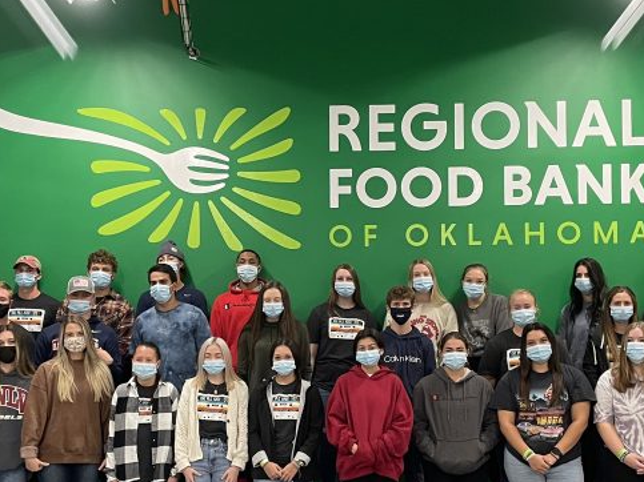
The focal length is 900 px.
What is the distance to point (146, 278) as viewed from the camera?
6.72 meters

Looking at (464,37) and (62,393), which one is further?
(464,37)

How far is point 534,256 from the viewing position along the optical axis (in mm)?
6627

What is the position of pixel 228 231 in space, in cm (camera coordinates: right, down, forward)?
(-70, -7, 677)

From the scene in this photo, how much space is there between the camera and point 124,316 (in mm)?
6376

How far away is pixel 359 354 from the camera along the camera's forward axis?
540 centimetres

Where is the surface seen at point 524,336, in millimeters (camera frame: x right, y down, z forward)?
(1224, 580, 5430)

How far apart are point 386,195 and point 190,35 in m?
1.85

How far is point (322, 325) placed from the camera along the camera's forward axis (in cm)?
608

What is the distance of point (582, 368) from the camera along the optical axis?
19.8ft

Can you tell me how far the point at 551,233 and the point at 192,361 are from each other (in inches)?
109

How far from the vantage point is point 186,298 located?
20.3ft

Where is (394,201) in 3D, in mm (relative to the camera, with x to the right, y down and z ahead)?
(533, -283, 6743)

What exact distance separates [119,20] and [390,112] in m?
2.16

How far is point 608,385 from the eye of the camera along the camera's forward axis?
5.25m

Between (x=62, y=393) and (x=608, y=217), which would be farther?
(x=608, y=217)

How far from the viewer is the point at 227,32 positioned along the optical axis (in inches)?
273

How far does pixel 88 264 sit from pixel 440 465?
9.78ft

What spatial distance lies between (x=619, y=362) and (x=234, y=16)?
149 inches

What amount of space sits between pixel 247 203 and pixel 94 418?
7.01 ft
